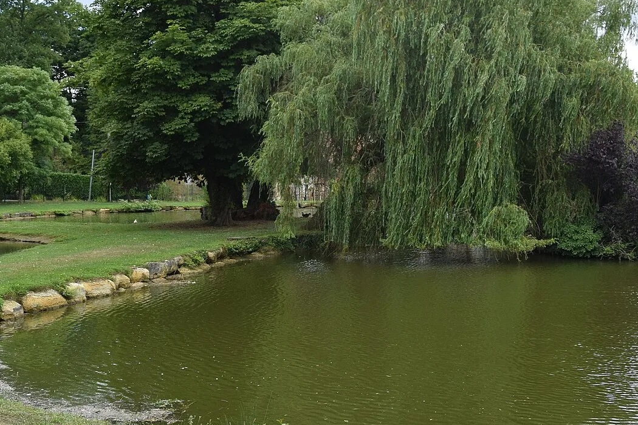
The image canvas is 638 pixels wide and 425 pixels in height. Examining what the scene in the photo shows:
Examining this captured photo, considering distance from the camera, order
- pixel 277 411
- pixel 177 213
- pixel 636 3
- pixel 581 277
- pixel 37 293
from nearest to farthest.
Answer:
pixel 277 411
pixel 37 293
pixel 581 277
pixel 636 3
pixel 177 213

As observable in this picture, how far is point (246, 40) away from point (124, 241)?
7914 millimetres

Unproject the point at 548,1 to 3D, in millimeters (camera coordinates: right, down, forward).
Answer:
(5532, -5112, 20257)

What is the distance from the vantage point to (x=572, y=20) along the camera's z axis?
21041 mm

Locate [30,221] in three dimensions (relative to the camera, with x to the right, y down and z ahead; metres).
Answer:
(-11.78, 0.36, 32.98)

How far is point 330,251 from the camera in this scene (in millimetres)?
23164

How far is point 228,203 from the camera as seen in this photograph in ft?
95.1

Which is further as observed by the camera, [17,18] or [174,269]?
[17,18]

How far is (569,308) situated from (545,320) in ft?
4.43

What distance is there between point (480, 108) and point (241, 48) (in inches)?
386

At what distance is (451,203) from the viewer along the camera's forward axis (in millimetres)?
19746

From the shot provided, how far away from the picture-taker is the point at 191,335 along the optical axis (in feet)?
39.6

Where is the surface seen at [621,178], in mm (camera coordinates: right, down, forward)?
(7570, -862, 21307)

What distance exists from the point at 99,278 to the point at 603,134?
1260 centimetres

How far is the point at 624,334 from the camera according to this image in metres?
12.3

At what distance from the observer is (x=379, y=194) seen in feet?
69.3

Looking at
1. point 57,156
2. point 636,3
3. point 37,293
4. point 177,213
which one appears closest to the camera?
point 37,293

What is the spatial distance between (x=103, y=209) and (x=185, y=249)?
22441 millimetres

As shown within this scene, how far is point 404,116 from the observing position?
1983 centimetres

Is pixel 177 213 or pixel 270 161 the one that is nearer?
pixel 270 161

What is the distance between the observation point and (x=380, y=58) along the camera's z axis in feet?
63.8

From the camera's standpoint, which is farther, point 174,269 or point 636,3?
point 636,3

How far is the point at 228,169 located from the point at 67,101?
102ft
